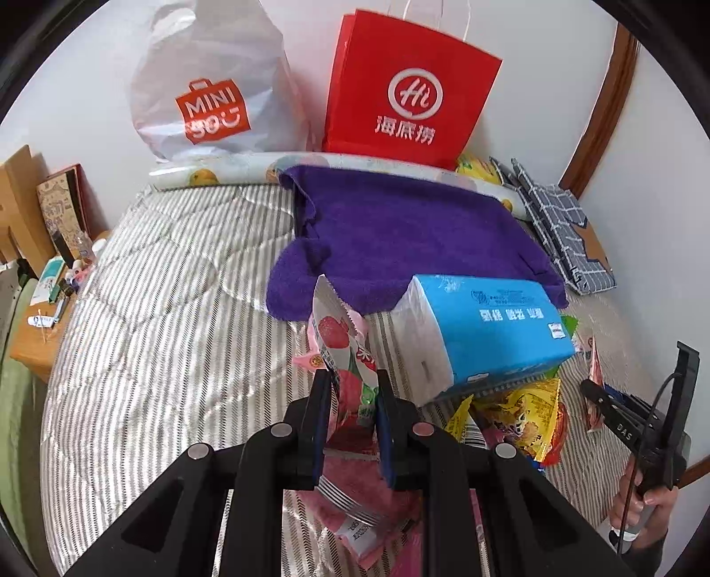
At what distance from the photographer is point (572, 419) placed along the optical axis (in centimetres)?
20.1

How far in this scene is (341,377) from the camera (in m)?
0.097

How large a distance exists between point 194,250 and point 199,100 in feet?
0.668

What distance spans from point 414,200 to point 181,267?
12.20 inches

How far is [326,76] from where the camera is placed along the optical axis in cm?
34.6

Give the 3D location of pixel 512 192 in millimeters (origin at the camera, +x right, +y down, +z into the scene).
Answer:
(309, -221, 420)

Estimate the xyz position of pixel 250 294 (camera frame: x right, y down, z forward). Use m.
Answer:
(-0.086, -0.012, 0.225)

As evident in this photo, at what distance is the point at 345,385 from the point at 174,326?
17.2 centimetres

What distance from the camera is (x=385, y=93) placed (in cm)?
29.7

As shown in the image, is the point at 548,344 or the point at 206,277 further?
the point at 206,277

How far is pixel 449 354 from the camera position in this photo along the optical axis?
0.514 feet

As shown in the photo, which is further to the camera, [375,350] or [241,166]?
[241,166]

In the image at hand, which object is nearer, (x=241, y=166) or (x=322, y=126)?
(x=241, y=166)

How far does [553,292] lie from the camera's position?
10.57 inches

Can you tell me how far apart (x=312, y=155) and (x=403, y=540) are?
39.8 cm

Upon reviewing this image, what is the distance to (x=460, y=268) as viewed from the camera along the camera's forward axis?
0.968ft

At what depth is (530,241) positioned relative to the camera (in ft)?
1.071

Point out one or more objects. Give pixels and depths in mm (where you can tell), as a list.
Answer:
- strawberry snack packet [340,342]: 104 mm
- pink packet [355,502]
- purple towel [400,240]: 301 mm
- white plastic bag [209,89]
- red paper bag [408,89]: 290 mm
- wooden bedside stand [35,333]
